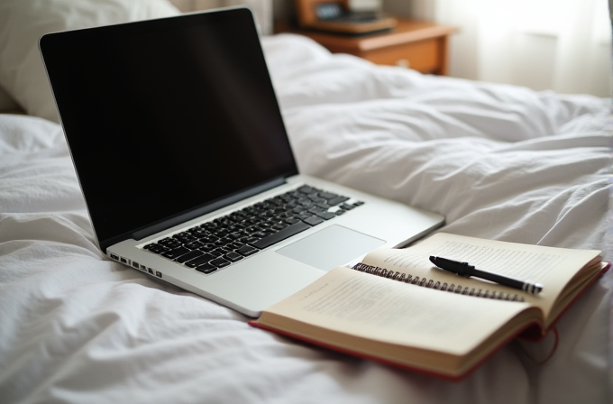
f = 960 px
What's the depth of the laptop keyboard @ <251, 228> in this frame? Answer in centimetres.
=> Roughly 104.9 centimetres from the viewpoint.
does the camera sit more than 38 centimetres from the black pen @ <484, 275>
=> Yes.
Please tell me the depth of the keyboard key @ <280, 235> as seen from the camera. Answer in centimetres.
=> Maybe 103.5 centimetres.
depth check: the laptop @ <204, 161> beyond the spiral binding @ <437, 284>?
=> Yes.
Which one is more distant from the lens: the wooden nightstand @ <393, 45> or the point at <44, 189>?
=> The wooden nightstand @ <393, 45> is the farther one.
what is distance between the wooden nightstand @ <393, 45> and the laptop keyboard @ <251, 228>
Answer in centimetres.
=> It comes to 112.6 centimetres.
